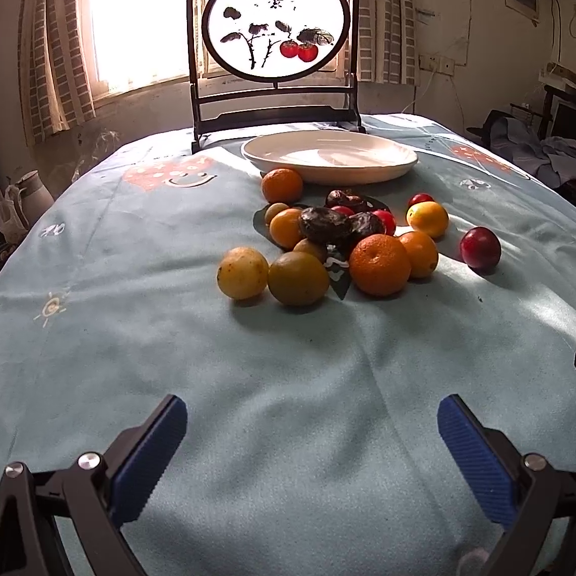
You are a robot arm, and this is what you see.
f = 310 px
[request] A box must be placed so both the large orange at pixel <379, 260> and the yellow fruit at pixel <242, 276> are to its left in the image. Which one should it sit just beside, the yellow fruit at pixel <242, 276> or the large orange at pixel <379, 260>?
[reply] the large orange
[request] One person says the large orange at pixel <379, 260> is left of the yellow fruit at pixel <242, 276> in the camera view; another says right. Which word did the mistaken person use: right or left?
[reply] left
